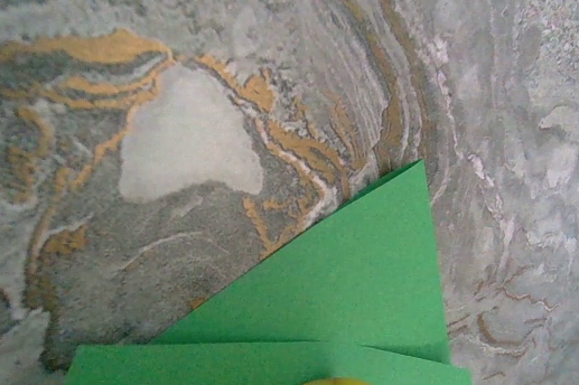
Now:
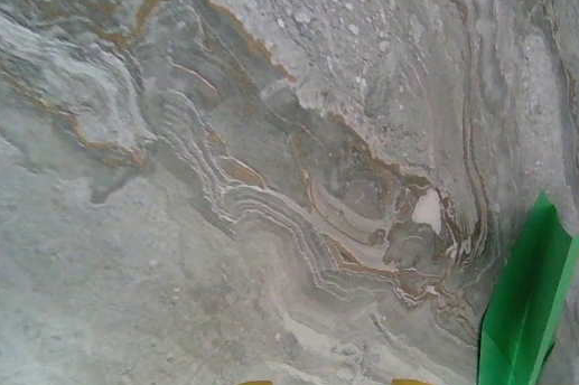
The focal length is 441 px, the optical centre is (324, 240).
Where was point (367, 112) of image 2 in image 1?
out of view
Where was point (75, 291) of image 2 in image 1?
out of view
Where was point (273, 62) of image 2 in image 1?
out of view
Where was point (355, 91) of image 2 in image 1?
out of view
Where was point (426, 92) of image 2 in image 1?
out of view
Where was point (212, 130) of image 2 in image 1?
out of view
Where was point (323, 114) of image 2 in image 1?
out of view
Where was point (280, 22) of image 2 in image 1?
out of view
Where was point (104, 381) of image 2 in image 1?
out of view
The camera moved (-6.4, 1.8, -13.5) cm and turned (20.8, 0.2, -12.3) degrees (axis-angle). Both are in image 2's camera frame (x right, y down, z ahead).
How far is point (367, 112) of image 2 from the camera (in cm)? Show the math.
Match in image 1: out of view, so can't triangulate
Depth by eye ≈ 16.7 cm
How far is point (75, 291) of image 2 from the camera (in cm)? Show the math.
Match in image 1: out of view, so can't triangulate
Depth by eye ≈ 11.1 cm
